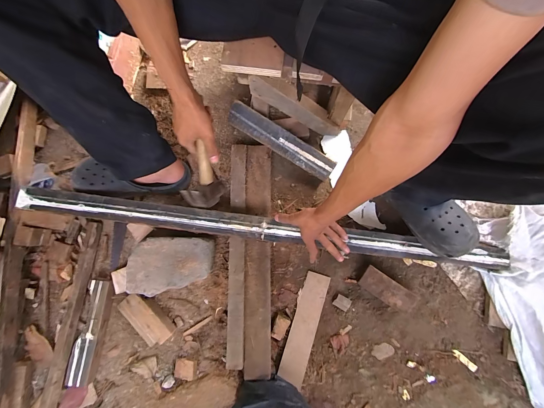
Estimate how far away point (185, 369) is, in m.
0.606
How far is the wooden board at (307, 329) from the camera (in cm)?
60.7
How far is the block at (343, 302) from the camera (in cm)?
61.1
